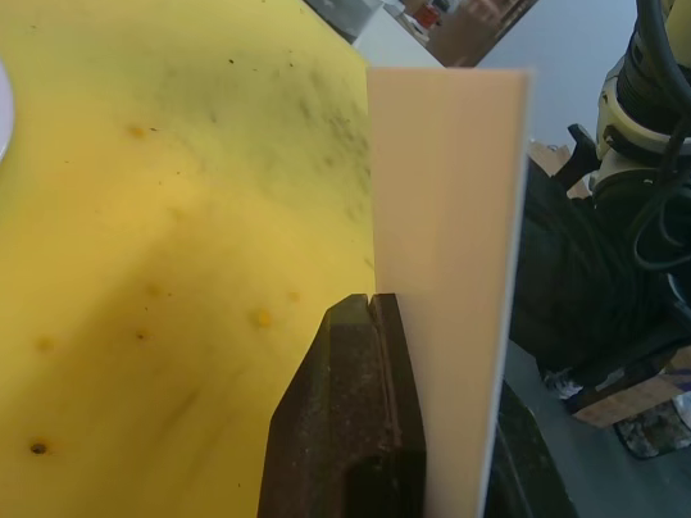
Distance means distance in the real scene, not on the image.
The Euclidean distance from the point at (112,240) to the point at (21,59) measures 2.9 inches.
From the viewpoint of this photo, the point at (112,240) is 5.6 inches away.
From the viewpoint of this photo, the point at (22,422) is 4.0 inches away.
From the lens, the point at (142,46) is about 8.2 inches away.
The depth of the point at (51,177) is 5.6 inches.
